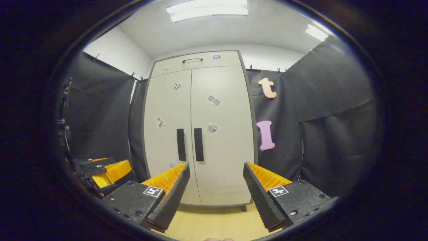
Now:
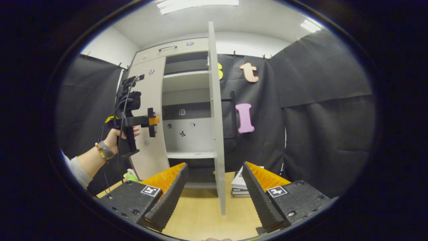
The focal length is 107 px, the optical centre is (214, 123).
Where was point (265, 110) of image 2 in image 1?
[284, 126]
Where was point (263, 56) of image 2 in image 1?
[278, 70]
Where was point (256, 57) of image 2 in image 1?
[272, 71]
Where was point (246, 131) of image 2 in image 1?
[267, 148]
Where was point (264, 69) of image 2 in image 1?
[281, 83]
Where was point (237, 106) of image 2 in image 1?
[258, 124]
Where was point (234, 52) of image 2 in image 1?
[250, 66]
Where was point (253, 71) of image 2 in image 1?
[271, 86]
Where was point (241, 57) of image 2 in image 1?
[258, 71]
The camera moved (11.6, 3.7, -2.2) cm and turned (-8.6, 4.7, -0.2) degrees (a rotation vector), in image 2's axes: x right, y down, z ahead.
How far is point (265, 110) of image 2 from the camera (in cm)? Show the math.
In image 1: (284, 126)
Lens distortion: too large to triangulate
Depth ≈ 100.2 cm
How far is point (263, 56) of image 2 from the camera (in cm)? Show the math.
In image 1: (278, 70)
Lens distortion: too large to triangulate
Depth ≈ 98.6 cm
